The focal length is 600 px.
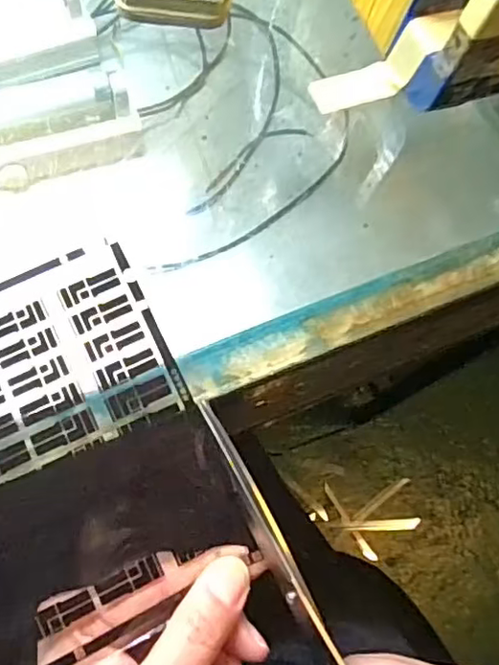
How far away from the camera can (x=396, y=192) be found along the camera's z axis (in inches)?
20.18

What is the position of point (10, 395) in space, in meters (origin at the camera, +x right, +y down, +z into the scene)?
(-0.092, 0.024, 0.223)

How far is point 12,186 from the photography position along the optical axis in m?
0.441

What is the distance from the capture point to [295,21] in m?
0.554

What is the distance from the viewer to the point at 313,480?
1029mm

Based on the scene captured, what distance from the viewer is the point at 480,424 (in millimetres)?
1099

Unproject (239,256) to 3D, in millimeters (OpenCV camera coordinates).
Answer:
(-9, -58, 460)

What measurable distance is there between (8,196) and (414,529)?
0.846m

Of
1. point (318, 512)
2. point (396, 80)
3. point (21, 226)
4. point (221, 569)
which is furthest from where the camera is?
point (318, 512)

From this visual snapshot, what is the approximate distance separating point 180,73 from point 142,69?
0.109 feet

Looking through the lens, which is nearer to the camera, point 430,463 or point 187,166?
point 187,166

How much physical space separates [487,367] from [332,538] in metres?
0.387

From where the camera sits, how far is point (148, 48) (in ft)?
1.711

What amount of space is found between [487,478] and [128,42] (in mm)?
901

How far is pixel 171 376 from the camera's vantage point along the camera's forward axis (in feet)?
0.768

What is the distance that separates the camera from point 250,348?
0.267 meters

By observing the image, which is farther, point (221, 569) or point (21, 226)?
point (21, 226)

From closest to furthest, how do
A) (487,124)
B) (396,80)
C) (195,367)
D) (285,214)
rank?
1. (195,367)
2. (396,80)
3. (285,214)
4. (487,124)

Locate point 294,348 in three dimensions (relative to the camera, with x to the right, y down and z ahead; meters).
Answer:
(0.019, 0.007, 0.271)

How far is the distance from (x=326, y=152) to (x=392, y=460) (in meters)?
0.684

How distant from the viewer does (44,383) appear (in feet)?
0.741

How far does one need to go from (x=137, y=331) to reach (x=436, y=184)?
365mm
